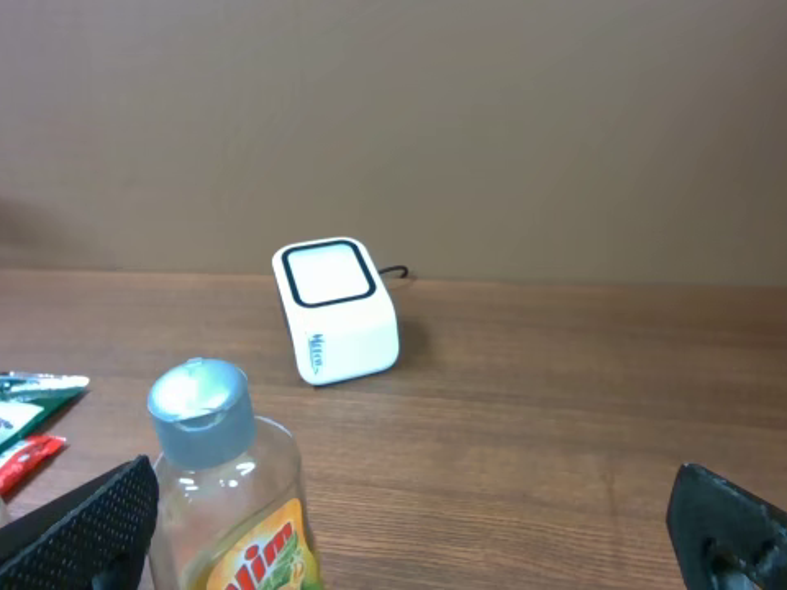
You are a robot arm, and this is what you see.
Query: What offset, measured in the gripper's frame, separates the fingertips from the bottle?
Options: left: 0.062 metres, down: 0.063 metres and forward: 0.063 metres | left: 0.062 metres, up: 0.063 metres and forward: 0.063 metres | right: 0.062 metres, up: 0.063 metres and forward: 0.063 metres | right: 0.062 metres, down: 0.063 metres and forward: 0.063 metres
Result: left: 0.062 metres, down: 0.063 metres and forward: 0.063 metres
Query: Right or left: which way to slide the gripper toward the scanner?
Options: right | left
Result: left
Query: Estimate how far from the lens the scanner is.
Options: 0.230 metres | 0.060 metres | 0.449 metres | 0.118 metres
Result: 0.449 metres
